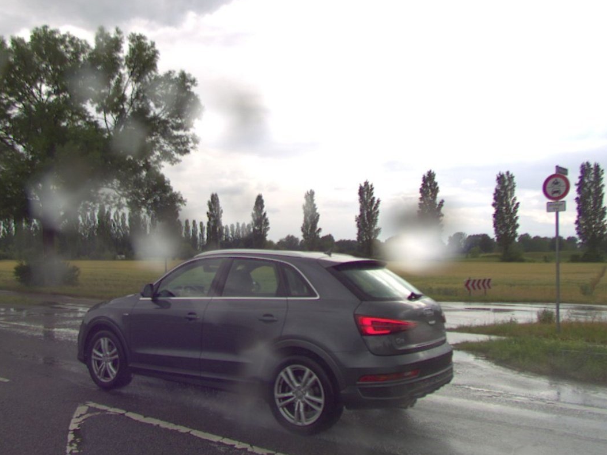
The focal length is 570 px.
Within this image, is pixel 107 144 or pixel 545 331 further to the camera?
pixel 107 144

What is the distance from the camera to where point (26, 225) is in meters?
27.1

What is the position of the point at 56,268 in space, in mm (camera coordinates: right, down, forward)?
(-12116, 1968, 26721)

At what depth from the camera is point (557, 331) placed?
13.3 feet

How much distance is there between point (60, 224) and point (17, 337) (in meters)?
18.4

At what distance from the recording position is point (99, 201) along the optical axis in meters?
33.8

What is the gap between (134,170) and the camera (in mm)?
26800

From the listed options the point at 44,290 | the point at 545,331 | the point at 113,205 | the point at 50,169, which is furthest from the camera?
the point at 113,205

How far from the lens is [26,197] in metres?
26.8

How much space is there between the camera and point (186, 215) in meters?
21.9

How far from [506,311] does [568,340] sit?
0.40 metres

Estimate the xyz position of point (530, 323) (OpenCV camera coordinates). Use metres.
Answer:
(1.47, 0.62, 4.07)

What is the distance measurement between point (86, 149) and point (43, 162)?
226 cm

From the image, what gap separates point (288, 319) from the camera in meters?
4.90

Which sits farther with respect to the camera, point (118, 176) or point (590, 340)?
point (118, 176)

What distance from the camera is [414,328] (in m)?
4.32

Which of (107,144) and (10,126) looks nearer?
(107,144)

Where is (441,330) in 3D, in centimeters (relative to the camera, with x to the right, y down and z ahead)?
(95, 71, 423)

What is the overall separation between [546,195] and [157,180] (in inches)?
652

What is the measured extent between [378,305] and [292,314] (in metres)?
0.74

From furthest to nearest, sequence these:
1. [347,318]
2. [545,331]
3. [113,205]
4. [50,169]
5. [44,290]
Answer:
1. [113,205]
2. [44,290]
3. [50,169]
4. [347,318]
5. [545,331]

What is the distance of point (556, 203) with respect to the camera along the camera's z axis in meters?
13.8

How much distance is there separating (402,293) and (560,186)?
9140 mm
